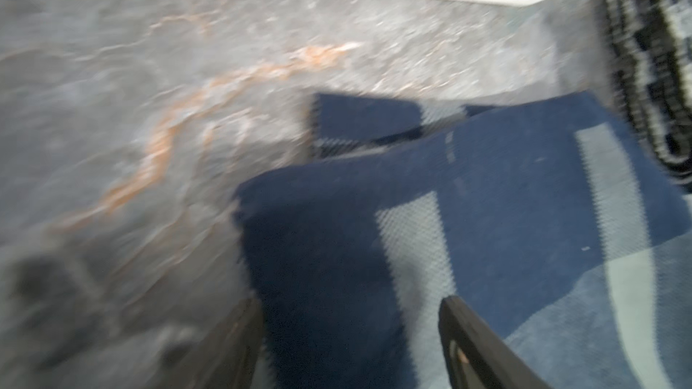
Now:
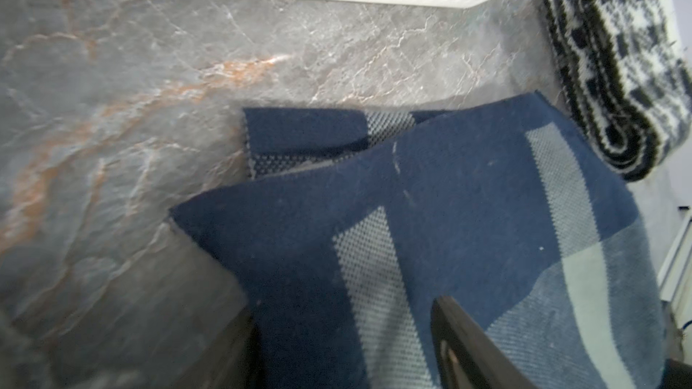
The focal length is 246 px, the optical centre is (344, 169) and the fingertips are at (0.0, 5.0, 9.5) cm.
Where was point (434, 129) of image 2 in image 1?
[485, 123]
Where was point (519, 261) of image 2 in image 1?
[563, 258]
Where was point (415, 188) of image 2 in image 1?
[465, 178]
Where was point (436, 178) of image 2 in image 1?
[488, 167]
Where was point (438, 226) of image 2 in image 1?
[484, 216]
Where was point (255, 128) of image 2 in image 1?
[325, 111]
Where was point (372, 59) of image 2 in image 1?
[431, 52]
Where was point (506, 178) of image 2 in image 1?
[553, 175]
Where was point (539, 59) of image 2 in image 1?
[594, 61]
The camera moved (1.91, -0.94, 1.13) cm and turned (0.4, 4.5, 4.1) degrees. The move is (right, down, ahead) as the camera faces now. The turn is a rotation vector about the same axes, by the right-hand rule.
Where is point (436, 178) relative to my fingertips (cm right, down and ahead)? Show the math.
Same point in image 1: (488, 167)
Lens distortion: small
With the camera's turn undone = (488, 167) rotated by (-0.4, -4.5, -4.1) degrees = (463, 160)
Shift in x = 463 − 436 = 27 px
Pixels from centre = 463 − 344 = 119 px
Depth = (focal length × move right − pixels from centre × move ahead) ÷ shift = (246 × 1.91 − 119 × 1.13) ÷ 27 = (469.86 − 134.47) ÷ 27 = 335.39 ÷ 27 = 12.4 cm
Right of the camera = (x − centre x) × depth ÷ focal length = (436 − 344) × 12.4 ÷ 246 = 4.6 cm
Down from the camera = (y − centre y) × depth ÷ focal length = (178 − 169) × 12.4 ÷ 246 = 0.5 cm
Offset = (right, down, depth) − fingertips = (4.6, 0.5, 12.4) − (0.0, 5.0, 9.5) = (4.6, -4.5, 2.9) cm
Between the fingers? no
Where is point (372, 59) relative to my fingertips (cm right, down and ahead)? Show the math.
Same point in image 1: (431, 52)
Lens distortion: small
With the camera's turn undone = (431, 52) rotated by (-0.4, -4.5, -4.1) degrees = (401, 52)
Shift in x = 401 − 372 = 29 px
Pixels from centre = 401 − 344 = 57 px
Depth = (focal length × move right − pixels from centre × move ahead) ÷ shift = (246 × 1.91 − 57 × 1.13) ÷ 29 = (469.86 − 64.41) ÷ 29 = 405.45 ÷ 29 = 14.0 cm
Right of the camera ≈ 1.6 cm
Down from the camera ≈ -5.9 cm
Offset = (right, down, depth) − fingertips = (1.6, -5.9, 14.0) − (0.0, 5.0, 9.5) = (1.6, -10.9, 4.5) cm
Between the fingers? no
